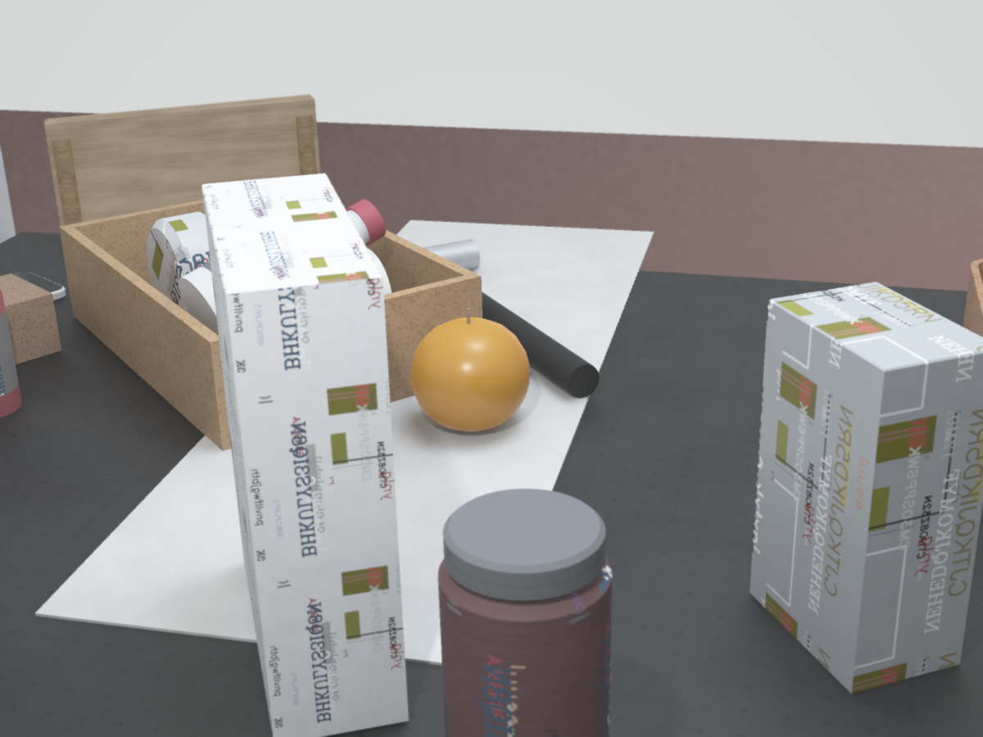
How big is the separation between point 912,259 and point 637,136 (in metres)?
1.704

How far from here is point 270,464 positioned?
21.13 inches

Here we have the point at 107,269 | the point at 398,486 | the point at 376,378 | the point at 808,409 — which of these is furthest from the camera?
the point at 107,269

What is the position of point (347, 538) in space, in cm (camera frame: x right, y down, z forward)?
(-6.0, 7.1, 55.8)

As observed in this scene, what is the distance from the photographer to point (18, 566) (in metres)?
0.736

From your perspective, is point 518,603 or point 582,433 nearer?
point 518,603

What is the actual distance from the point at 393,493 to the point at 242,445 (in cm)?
6.7

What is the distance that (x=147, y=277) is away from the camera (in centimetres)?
110.1

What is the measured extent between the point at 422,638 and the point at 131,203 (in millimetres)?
1617

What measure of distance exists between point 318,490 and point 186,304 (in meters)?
0.408

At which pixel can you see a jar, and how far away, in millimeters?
(525, 617), 467 millimeters

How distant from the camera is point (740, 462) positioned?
82.8 cm

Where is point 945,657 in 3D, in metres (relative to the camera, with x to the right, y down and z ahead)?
(0.213, 0.135, 0.628)

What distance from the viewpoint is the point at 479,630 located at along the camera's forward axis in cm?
47.3

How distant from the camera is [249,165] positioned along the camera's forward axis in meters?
2.176

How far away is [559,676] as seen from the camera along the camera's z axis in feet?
1.568

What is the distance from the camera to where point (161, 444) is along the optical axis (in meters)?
0.870

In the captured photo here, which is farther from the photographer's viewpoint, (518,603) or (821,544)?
(821,544)
